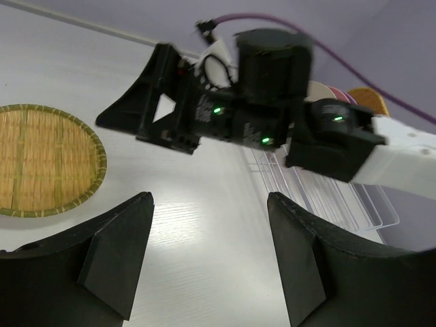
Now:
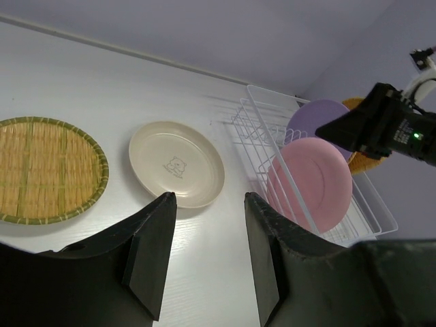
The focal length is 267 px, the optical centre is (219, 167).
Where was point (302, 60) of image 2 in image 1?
hidden
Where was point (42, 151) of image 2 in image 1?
[37, 140]
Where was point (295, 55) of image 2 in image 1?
hidden
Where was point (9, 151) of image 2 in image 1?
[2, 140]
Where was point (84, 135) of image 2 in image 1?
[81, 124]
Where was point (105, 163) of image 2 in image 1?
[103, 154]
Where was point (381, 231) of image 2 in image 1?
[382, 225]
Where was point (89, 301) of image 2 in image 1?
on the gripper
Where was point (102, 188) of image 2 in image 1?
[100, 179]
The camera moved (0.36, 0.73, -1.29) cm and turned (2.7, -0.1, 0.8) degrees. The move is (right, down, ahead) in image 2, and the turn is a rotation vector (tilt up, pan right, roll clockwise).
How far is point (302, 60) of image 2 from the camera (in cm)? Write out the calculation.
In image 1: hidden, so can't triangulate
Estimated depth ≈ 90.0 cm
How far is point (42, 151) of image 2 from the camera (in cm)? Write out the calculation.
In image 1: (37, 140)
Lens distortion: small
Corrected for the turn = (37, 140) rotated by (-2.7, 0.1, -0.8) degrees = (38, 155)
Parallax in x = 38 − 42 = -4 px, too small to triangulate
Estimated depth ≈ 39.2 cm
